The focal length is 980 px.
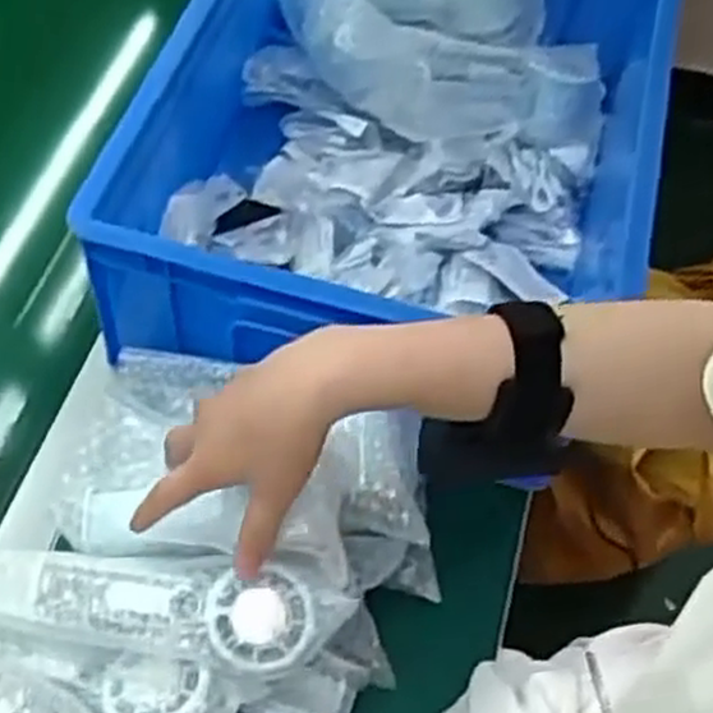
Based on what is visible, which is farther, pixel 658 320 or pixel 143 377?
pixel 143 377

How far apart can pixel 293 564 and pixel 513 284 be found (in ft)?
1.04

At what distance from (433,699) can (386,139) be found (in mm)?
470

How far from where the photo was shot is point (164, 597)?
0.51 meters

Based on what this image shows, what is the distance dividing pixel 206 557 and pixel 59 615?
0.08 meters

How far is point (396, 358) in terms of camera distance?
45.0 centimetres

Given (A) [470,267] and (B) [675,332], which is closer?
(B) [675,332]

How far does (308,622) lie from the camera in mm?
497

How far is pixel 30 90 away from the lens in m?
1.65

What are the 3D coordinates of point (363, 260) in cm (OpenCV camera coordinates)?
(0.5, -7.3, 75.7)

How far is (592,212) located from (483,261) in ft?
0.40

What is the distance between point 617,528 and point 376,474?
79.4 centimetres

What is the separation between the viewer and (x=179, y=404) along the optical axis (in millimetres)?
622

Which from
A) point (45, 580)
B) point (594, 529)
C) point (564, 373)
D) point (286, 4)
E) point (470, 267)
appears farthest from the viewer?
point (594, 529)

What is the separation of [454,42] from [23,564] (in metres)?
0.52

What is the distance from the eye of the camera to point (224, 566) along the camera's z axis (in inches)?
20.34

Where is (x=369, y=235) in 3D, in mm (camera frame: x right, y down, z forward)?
(10, -94, 773)

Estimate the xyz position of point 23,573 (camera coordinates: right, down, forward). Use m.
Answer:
(-0.179, 0.116, 0.511)

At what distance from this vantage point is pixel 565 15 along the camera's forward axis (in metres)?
0.86

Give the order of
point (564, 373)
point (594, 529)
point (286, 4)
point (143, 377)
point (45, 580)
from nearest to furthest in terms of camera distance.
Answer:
point (564, 373)
point (45, 580)
point (143, 377)
point (286, 4)
point (594, 529)

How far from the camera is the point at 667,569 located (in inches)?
55.83

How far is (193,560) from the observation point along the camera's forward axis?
1.706 feet

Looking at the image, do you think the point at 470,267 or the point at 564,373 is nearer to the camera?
the point at 564,373
